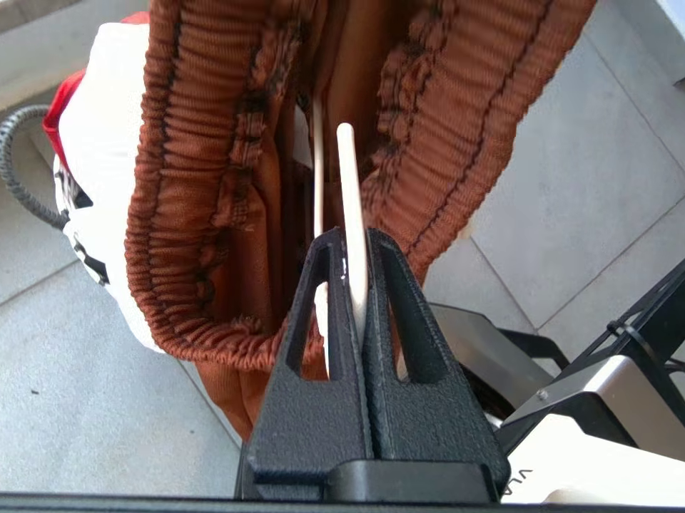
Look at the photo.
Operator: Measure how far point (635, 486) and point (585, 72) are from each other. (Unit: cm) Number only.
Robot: 108.8
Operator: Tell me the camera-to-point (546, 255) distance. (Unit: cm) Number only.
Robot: 99.2
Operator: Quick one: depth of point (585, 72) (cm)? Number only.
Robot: 113.5
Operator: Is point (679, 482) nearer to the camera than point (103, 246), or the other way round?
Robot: point (679, 482)
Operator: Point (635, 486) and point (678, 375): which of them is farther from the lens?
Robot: point (678, 375)
